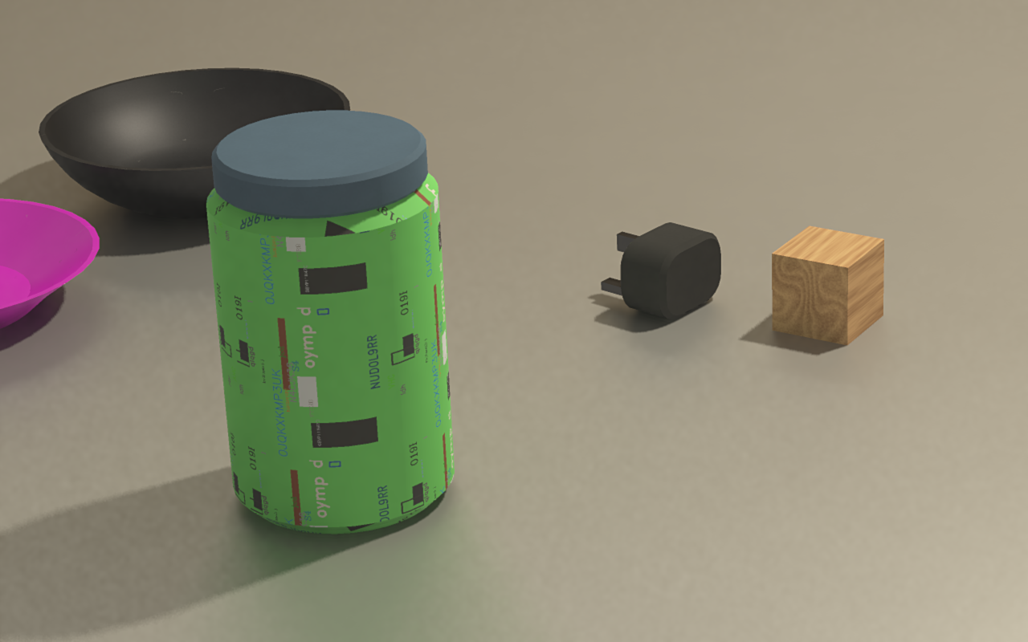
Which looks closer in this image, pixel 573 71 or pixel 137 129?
pixel 137 129

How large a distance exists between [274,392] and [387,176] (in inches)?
3.66

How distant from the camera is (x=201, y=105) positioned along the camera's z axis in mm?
1407

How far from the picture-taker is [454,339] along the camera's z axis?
1175mm

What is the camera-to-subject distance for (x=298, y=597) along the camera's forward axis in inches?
38.18

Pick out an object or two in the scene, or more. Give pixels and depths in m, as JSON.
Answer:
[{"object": "cube", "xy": [827, 285], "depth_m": 1.146}, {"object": "charger", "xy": [666, 270], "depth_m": 1.169}]

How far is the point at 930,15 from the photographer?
1.579m

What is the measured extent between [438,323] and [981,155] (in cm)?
45.1

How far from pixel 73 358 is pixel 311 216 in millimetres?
252

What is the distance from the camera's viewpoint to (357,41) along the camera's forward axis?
62.24 inches

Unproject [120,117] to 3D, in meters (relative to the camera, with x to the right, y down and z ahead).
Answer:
(-0.204, -0.106, 1.392)

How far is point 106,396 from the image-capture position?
3.727 ft

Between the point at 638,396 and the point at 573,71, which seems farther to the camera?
the point at 573,71

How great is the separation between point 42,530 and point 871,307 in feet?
1.227

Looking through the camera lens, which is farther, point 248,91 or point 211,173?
point 248,91

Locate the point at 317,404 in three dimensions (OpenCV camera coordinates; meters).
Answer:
(-0.072, 0.031, 0.985)

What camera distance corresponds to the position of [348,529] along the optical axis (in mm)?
1009

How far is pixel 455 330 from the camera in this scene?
1.185 meters
